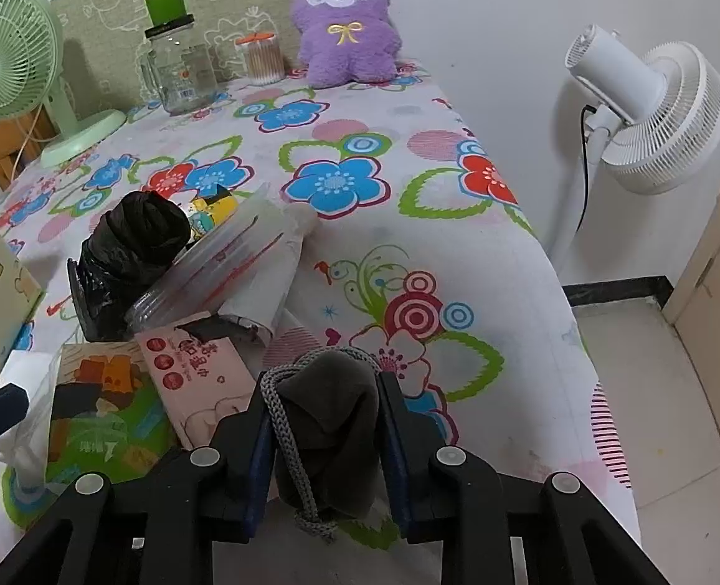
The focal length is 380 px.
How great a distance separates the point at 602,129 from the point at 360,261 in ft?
1.722

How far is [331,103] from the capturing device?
399 millimetres

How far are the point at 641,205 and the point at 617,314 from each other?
0.408 meters

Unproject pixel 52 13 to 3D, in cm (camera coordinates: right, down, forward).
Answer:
(-39.3, -37.1, 27.5)

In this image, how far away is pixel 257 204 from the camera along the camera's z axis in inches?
7.73

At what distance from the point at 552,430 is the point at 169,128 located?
1.693ft

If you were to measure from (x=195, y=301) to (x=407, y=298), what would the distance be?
0.106m

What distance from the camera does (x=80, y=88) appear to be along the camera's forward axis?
1.671 feet

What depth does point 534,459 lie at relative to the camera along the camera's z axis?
0.132 meters

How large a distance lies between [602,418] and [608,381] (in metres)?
1.002

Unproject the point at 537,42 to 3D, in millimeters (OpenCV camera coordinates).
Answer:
(325, -434, 518)

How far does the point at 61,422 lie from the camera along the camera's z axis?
114 mm

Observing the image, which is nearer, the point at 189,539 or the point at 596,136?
the point at 189,539

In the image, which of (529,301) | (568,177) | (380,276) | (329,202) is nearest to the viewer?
(529,301)

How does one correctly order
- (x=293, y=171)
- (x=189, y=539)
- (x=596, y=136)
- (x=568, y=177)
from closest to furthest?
(x=189, y=539), (x=293, y=171), (x=596, y=136), (x=568, y=177)

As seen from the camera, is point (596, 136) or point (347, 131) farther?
point (596, 136)

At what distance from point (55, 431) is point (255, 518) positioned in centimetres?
10.8

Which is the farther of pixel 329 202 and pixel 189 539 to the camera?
pixel 329 202

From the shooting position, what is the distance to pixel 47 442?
119mm

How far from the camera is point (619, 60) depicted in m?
0.378

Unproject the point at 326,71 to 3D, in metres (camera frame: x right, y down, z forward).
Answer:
(-0.037, -0.280, 0.428)

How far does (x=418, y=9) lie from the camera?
0.487 m

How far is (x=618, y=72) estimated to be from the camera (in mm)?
391
